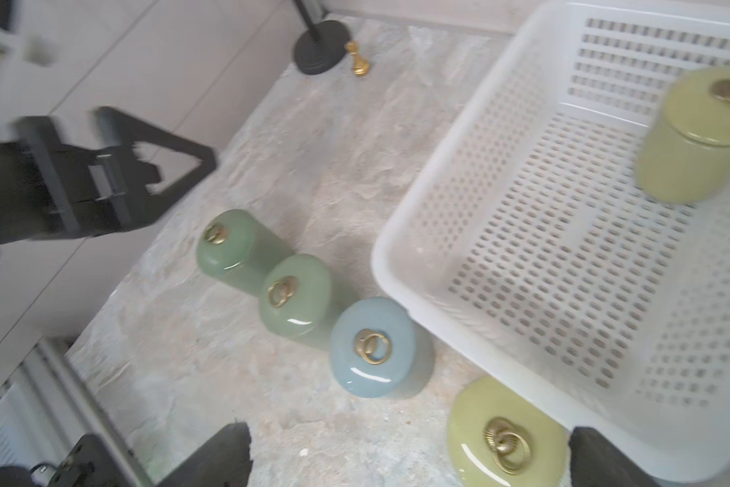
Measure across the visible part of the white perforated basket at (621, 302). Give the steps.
Actual span ≈ 35.7 cm
Edge pixels: (531, 401), (704, 6)
Span in pixels = √((704 − 531)² + (401 − 6)²) = 431 px
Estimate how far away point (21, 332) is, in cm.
51.5
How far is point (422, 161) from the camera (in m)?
0.464
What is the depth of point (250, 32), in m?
0.624
